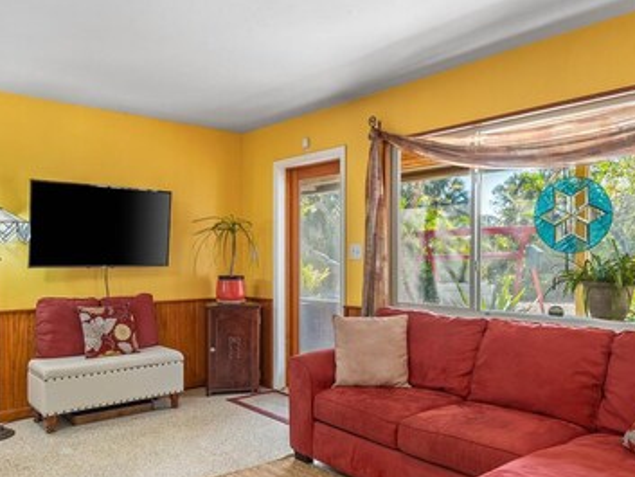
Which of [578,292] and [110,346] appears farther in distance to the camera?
[110,346]

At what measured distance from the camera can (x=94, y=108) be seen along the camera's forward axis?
15.3ft

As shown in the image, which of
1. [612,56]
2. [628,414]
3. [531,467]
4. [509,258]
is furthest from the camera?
[509,258]

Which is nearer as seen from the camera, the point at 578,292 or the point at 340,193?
the point at 578,292

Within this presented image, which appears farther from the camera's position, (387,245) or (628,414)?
(387,245)

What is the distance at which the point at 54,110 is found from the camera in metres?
4.47

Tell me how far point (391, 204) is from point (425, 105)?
0.73 metres

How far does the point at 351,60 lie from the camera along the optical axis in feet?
11.8

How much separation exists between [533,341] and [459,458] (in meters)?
0.79

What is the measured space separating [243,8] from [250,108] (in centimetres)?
190

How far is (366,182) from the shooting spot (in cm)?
425

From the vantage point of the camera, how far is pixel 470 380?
306 cm

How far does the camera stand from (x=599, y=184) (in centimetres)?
315

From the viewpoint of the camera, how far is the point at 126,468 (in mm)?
3166

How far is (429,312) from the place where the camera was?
3.69 m

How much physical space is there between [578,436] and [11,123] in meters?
4.31

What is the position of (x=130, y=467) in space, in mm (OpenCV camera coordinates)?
(-1107, 1351, 3194)

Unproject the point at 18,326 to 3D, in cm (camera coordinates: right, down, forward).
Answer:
(-233, 69, 423)

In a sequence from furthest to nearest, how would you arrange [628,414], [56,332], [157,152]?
1. [157,152]
2. [56,332]
3. [628,414]

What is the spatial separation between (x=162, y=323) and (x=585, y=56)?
12.8ft

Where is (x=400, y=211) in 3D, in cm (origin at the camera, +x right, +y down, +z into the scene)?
(61, -19, 415)

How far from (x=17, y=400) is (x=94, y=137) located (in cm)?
220

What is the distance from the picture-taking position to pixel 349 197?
4.40 m
